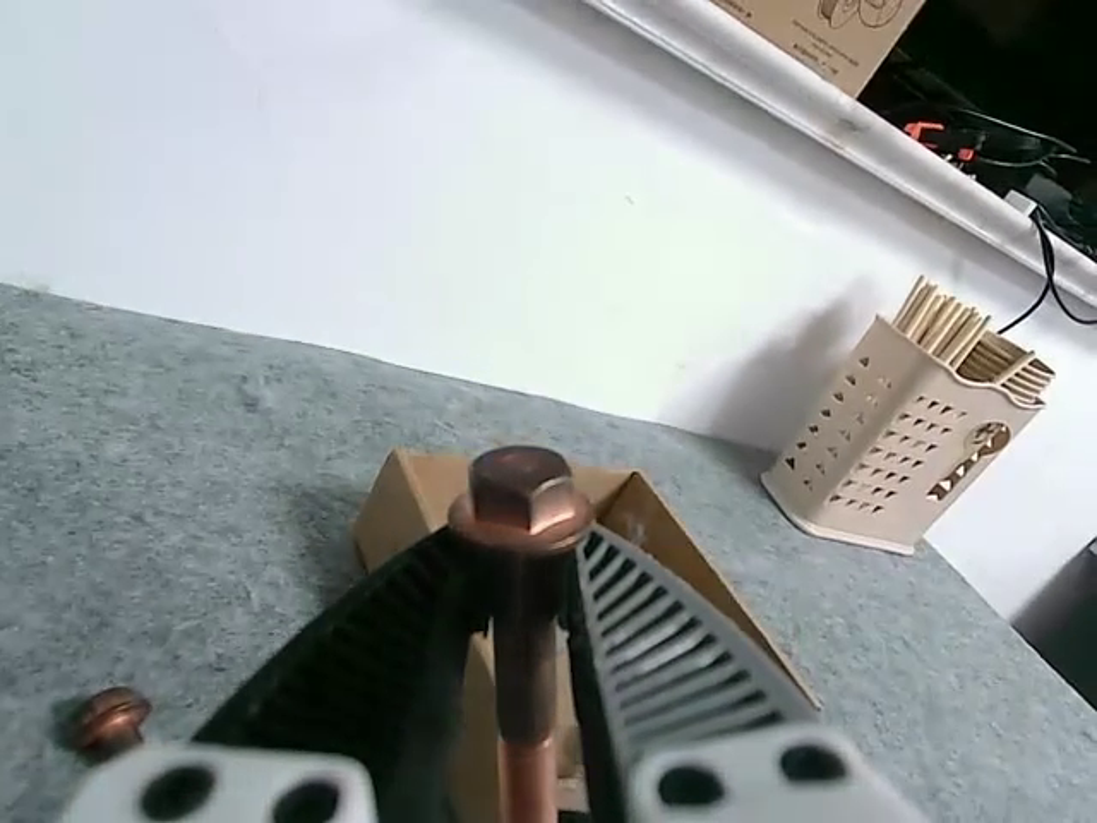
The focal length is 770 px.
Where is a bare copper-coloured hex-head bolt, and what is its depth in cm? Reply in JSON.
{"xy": [108, 724], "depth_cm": 23.5}
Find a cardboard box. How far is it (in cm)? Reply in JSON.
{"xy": [840, 38], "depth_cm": 51.5}
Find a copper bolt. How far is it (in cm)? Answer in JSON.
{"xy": [523, 510], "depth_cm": 11.3}
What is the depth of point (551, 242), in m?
0.54
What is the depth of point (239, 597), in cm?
31.5
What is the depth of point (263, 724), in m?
0.08
